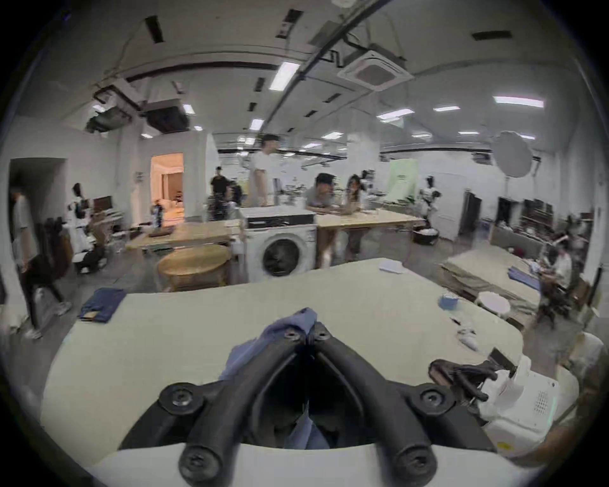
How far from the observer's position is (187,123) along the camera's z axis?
4027 millimetres

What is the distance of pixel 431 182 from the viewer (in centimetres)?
323.5

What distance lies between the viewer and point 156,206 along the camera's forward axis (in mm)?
2408

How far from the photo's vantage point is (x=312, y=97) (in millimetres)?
6010

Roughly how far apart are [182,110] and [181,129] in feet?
3.095

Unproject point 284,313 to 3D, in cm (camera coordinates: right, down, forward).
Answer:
(-8.3, 28.0, 68.9)

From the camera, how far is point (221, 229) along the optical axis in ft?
4.474

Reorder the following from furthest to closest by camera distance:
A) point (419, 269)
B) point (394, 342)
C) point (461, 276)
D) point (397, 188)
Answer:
1. point (397, 188)
2. point (419, 269)
3. point (461, 276)
4. point (394, 342)

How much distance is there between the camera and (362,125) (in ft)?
18.663

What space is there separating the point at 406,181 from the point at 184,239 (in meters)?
5.226

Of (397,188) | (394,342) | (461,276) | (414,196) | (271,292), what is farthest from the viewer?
(397,188)

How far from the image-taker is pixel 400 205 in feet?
14.400

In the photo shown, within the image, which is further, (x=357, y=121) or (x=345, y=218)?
(x=357, y=121)

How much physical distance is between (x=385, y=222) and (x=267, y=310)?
62.96 inches

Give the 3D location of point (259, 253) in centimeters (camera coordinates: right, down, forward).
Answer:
(-35.0, 7.3, 138.4)

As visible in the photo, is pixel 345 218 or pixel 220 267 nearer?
pixel 220 267

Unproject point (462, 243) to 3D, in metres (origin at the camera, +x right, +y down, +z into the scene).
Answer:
(4.381, -0.030, 3.766)

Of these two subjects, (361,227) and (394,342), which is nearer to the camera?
(394,342)

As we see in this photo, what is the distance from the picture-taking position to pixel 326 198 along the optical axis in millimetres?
2419

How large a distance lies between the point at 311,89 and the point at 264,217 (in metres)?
7.144

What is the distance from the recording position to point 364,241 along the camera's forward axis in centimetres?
369.2

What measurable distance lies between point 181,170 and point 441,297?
655.1cm

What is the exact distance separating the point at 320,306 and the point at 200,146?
615.9 centimetres
